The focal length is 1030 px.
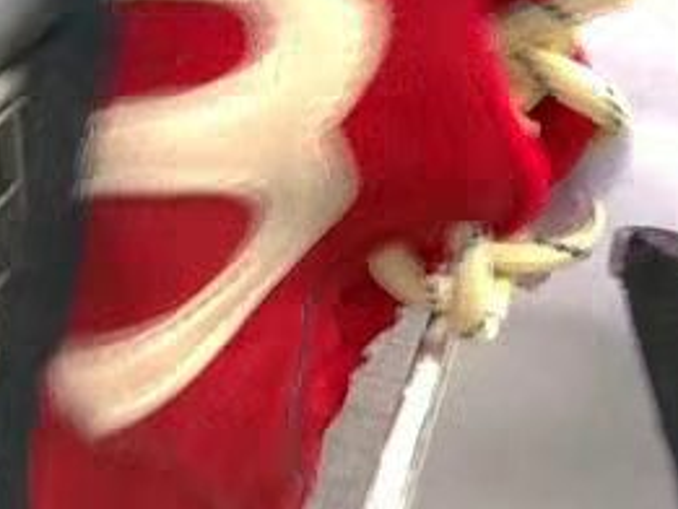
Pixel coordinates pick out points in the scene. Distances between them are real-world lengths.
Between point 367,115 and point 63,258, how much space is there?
46 mm

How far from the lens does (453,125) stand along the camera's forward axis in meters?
0.139

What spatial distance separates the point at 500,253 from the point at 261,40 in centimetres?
5.1

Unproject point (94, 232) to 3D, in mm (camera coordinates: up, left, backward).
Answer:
(3, 33, -138)

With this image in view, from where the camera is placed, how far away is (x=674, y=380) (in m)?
0.096

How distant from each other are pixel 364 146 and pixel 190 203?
24 mm

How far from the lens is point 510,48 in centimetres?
15.4

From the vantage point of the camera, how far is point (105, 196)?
0.446 feet

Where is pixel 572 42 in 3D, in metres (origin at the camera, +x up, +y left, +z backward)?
(0.032, -0.035, -0.162)

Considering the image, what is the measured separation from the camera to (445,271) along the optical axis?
160 millimetres

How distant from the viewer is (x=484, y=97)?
0.455 ft

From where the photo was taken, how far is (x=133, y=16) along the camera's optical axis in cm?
13.2

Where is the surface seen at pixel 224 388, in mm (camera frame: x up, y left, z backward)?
(-19, 16, -147)

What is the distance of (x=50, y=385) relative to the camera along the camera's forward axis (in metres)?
0.146

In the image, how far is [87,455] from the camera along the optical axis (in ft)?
0.490
